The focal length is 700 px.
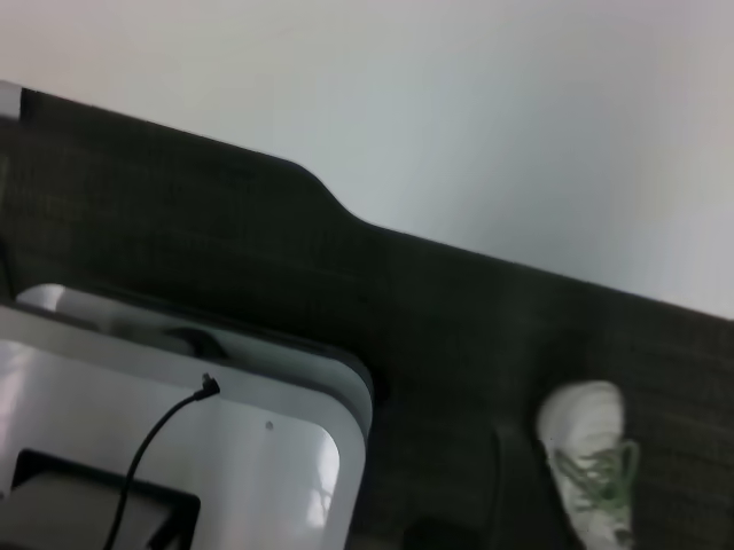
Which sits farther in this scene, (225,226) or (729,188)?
(225,226)

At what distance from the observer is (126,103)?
1.433ft

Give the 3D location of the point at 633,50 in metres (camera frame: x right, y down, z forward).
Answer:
(0.157, -0.133, 0.405)

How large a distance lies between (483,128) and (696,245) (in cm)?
14.2

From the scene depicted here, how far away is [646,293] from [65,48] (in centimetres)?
38.5

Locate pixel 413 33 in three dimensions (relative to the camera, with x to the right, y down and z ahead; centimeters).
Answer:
(3.1, -14.8, 41.9)

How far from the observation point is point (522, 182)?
0.422 metres

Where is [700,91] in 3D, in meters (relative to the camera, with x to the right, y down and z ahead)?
(0.194, -0.109, 0.403)

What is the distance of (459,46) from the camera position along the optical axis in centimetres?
41.7

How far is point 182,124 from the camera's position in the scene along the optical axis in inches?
17.19

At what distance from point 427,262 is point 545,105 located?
142 mm

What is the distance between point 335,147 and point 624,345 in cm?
25.5

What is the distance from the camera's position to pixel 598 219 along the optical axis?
16.47 inches

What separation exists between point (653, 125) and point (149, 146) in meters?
0.327

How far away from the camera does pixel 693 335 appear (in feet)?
1.656

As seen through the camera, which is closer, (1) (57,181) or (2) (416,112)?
(2) (416,112)

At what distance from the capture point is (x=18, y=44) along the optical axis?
17.18 inches

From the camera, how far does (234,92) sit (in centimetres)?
43.2

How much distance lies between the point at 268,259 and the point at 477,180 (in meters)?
0.168

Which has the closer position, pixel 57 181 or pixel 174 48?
pixel 174 48

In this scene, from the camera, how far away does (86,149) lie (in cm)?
49.7
